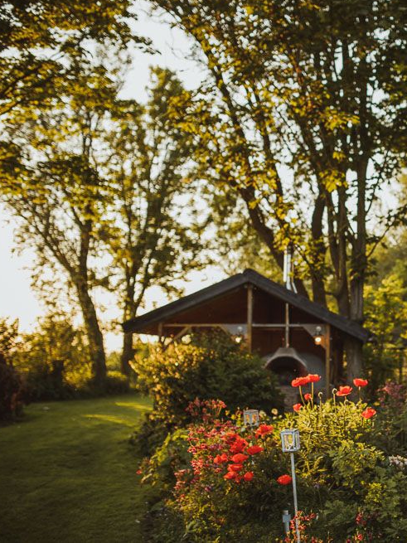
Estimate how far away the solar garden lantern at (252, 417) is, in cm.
780.5
